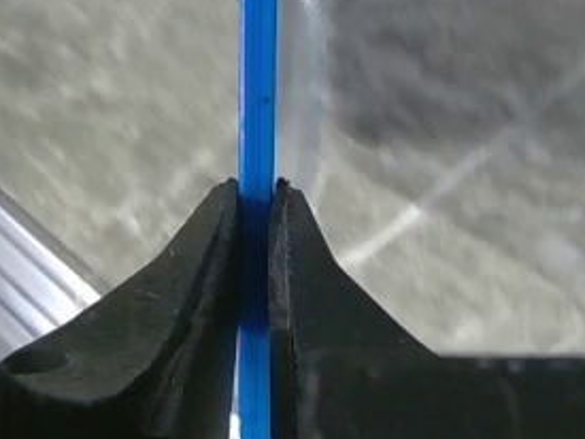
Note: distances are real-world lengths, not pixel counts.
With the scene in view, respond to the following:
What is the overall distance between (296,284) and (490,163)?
0.24 metres

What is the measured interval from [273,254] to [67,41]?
360 mm

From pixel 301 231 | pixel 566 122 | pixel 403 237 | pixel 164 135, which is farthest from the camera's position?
pixel 164 135

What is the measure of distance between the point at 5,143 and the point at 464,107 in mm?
300

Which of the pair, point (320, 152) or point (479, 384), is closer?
point (479, 384)

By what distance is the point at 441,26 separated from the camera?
31.2 centimetres

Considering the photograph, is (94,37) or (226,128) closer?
(226,128)

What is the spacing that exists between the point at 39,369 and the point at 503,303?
0.936 ft

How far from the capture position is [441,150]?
0.33m

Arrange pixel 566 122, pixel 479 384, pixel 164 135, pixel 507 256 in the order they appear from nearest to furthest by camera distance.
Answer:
pixel 479 384, pixel 566 122, pixel 507 256, pixel 164 135

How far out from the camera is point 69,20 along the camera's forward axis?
1.420 ft

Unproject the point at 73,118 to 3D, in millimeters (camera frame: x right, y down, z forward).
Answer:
(-120, -56, 456)

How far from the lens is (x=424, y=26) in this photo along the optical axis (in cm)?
31.6

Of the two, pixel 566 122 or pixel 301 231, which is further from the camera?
pixel 566 122

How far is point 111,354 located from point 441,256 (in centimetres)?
28.1

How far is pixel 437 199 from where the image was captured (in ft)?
1.11

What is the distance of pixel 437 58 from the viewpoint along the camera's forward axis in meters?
0.32

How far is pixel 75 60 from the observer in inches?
17.31

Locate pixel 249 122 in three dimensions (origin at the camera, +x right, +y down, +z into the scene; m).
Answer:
(-0.006, -0.014, 0.122)

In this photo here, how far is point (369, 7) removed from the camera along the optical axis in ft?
1.07

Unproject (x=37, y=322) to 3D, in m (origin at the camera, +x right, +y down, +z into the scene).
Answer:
(-0.160, 0.064, 0.536)

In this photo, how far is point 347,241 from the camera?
14.69 inches

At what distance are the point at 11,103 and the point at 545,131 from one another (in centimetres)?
31.7
